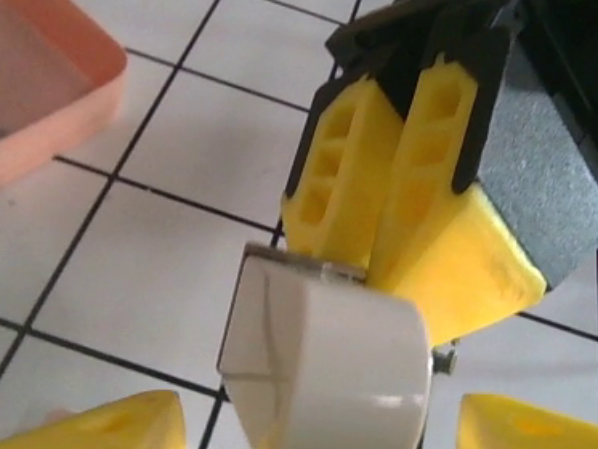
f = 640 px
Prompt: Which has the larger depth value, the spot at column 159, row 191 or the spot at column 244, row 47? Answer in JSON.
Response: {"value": "spot at column 244, row 47"}

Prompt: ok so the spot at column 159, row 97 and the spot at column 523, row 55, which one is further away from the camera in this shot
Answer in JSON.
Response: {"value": "spot at column 159, row 97"}

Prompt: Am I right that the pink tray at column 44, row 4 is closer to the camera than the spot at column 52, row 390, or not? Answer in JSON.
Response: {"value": false}

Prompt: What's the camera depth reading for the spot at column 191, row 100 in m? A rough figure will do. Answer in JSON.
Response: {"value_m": 0.41}

